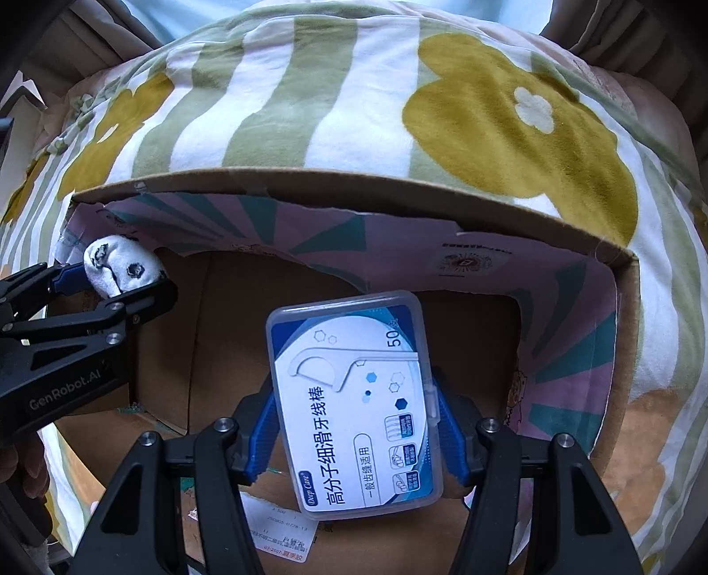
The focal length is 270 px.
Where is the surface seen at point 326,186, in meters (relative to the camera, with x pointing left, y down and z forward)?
(0.008, -0.029, 0.075)

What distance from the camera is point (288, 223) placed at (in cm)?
9.9

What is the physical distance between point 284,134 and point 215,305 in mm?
137

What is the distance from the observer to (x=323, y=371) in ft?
0.282

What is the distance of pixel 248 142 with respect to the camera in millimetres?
177

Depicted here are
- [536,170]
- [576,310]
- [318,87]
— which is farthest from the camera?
[318,87]

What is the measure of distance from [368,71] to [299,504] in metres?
0.324

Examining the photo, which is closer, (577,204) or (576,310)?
(576,310)

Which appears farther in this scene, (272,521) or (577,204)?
(577,204)

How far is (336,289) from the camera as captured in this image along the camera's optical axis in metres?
0.164

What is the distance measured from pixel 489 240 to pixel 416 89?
0.199 meters

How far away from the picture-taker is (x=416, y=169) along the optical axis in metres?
0.158

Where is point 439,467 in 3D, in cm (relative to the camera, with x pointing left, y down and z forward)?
(-3.0, 6.3, 7.7)

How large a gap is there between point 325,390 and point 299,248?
0.070 metres

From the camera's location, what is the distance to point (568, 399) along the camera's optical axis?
0.263 ft

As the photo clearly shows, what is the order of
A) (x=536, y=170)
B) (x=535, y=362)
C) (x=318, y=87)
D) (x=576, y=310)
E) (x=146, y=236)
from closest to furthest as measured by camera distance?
(x=576, y=310) → (x=535, y=362) → (x=146, y=236) → (x=536, y=170) → (x=318, y=87)

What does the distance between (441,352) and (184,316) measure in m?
0.184

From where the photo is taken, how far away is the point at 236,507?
0.041m

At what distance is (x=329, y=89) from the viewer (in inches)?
8.15

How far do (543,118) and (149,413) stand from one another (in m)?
0.444

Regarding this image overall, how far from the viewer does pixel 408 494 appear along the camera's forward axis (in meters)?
0.075

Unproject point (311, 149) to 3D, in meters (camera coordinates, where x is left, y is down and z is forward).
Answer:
(0.029, -0.096, 0.170)
